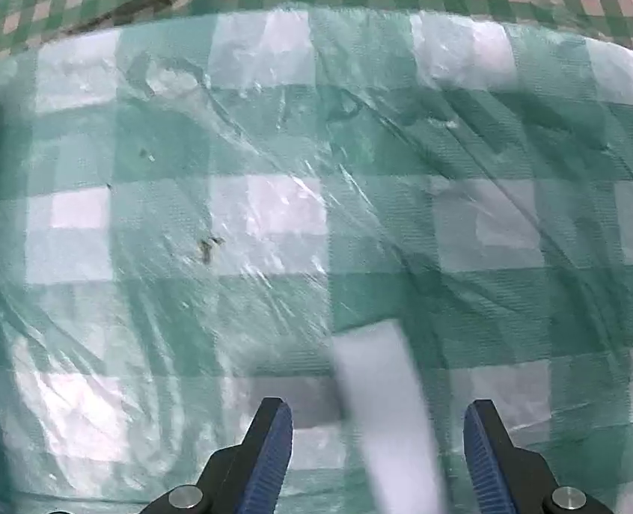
(1) What depth does the camera see point (479, 262) at? Reply in plain English.
Solution: Estimated at 132 mm.
(2) How far does point (614, 184) lie from the point of view of this shot? Reply in plain English.
Solution: 132 mm from the camera.
(3) Tell me how far into the scene point (69, 126) sits, measured from the camera. Reply in plain English.
Solution: The camera is 136 mm from point (69, 126).
(4) Determine the distance from point (69, 126) to point (344, 243). Reply in plain English.
Solution: About 102 mm, straight-line.
(5) Based on this photo, what's the distance between point (274, 257) and point (479, 262)? Reply in plain English.
Solution: Somewhere around 61 mm.
(6) I'm wondering how far point (489, 305) is from point (614, 184). Reply in plain English.
Solution: 64 mm
